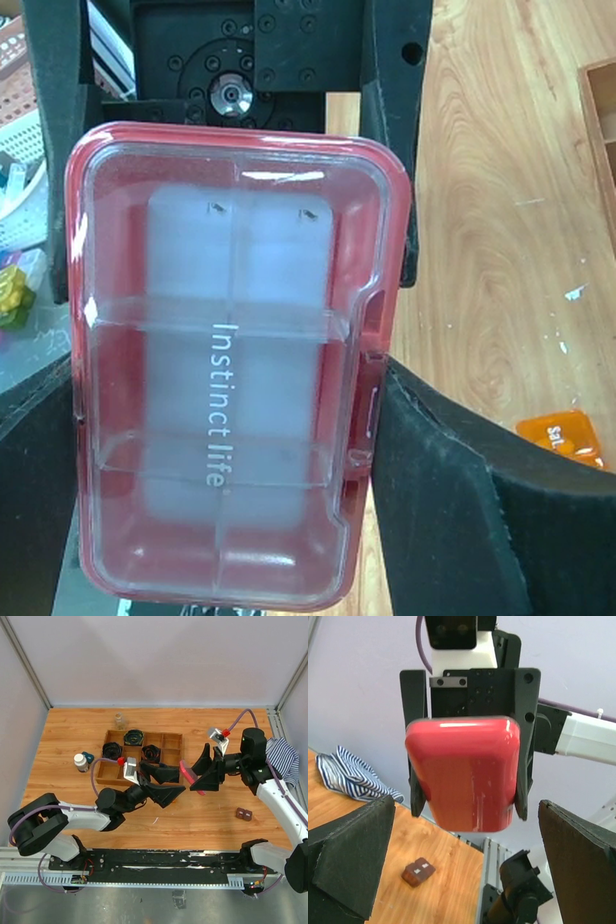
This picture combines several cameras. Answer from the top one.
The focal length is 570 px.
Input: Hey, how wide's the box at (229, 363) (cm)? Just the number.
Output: 6.7
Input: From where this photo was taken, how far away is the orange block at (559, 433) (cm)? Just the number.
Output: 32.6
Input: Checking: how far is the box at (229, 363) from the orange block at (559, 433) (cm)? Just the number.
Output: 28.3
